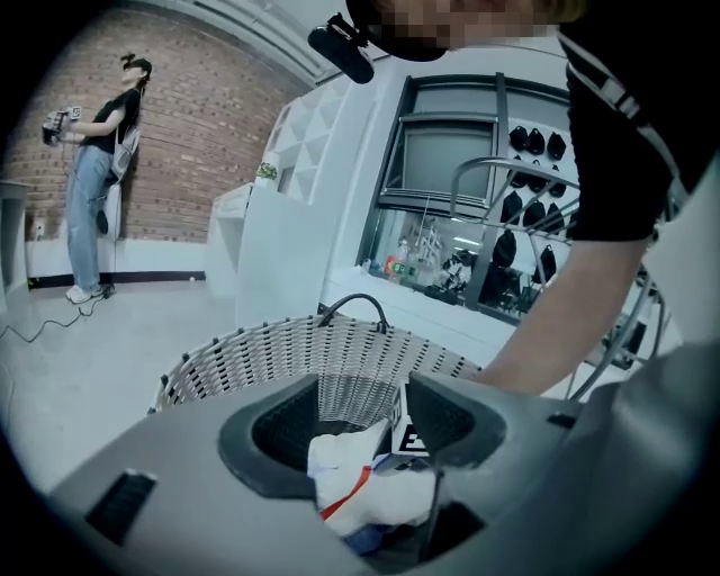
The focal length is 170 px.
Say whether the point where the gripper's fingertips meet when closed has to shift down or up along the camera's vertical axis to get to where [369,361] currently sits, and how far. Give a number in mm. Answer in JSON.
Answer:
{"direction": "down", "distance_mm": 100}

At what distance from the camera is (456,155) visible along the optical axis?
1.103 metres

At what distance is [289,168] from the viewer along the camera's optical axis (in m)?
1.414

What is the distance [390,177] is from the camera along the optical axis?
4.263ft

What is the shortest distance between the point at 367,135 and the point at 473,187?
92.7 centimetres

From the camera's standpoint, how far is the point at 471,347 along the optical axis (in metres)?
0.786

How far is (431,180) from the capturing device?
4.229 ft

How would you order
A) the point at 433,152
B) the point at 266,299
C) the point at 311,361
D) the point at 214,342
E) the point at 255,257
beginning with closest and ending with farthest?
the point at 214,342
the point at 311,361
the point at 255,257
the point at 266,299
the point at 433,152

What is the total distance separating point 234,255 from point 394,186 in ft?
4.786

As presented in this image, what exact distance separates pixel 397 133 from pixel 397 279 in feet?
4.311

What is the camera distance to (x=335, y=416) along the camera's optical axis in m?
0.360

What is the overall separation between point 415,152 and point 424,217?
0.660 m

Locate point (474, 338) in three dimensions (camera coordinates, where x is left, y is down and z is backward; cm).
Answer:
(-57.8, 25.8, -78.5)

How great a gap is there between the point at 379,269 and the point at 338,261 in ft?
1.453

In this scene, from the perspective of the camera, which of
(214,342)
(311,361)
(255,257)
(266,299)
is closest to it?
(214,342)

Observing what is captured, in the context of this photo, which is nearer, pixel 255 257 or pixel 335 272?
pixel 255 257

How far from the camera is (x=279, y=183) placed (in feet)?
4.943

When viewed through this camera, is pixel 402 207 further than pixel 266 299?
Yes

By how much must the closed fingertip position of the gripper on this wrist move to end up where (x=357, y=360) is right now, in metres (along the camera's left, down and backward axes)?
(0.024, 0.095, -0.227)

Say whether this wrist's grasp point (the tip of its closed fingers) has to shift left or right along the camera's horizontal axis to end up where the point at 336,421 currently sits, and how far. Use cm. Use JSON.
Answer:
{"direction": "left", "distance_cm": 7.9}

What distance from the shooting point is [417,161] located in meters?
1.296

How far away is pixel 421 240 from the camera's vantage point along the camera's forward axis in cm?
138.3

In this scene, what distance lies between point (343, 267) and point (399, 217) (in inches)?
27.61

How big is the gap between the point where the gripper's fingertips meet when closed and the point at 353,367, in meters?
0.255

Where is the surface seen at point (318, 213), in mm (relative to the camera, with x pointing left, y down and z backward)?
(276, -461, -949)

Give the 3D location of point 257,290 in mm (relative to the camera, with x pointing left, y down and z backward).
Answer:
(555, 7, -785)

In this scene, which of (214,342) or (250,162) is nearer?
(214,342)
